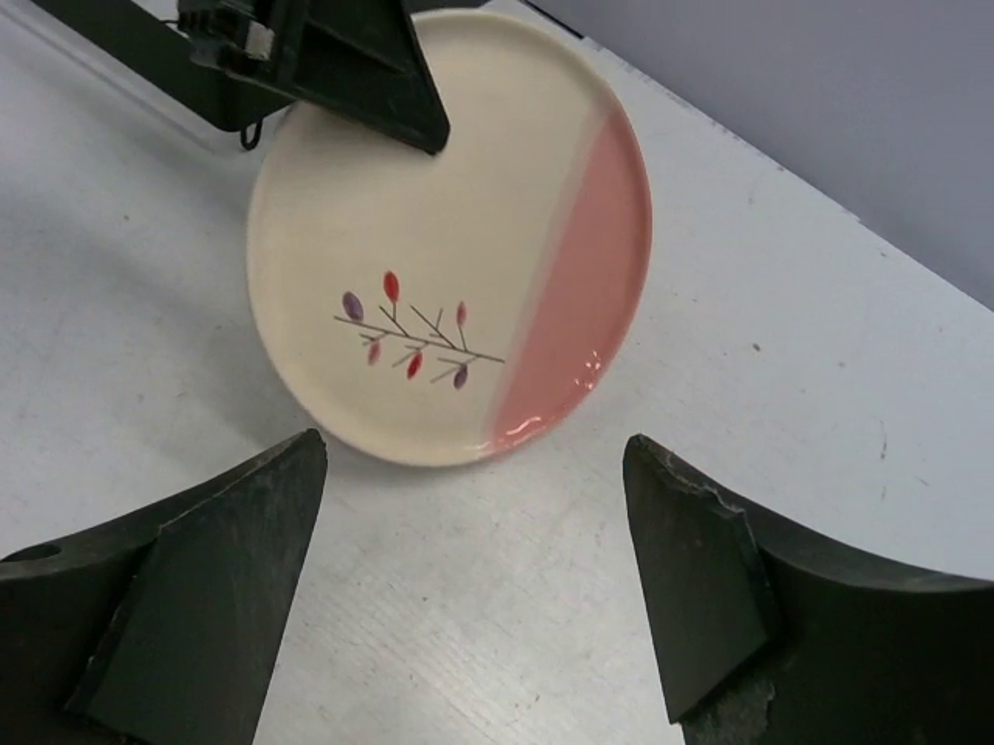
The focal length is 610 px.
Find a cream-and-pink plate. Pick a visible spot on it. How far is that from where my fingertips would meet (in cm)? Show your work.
Where the fingertips would meet: at (471, 449), depth ≈ 14.9 cm
Cream-and-pink plate: at (446, 298), depth ≈ 28.7 cm
Forward = object depth - fingertip depth = 28.7 - 14.9 = 13.8 cm
Right of the fingertips ≈ -1.8 cm
Down from the fingertips ≈ -5.6 cm
Total distance = sqrt(forward^2 + right^2 + down^2) = sqrt(13.8^2 + (-1.8)^2 + (-5.6)^2) = 15.0 cm
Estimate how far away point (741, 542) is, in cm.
8.2
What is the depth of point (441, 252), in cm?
27.9
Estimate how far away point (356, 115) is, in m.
0.23
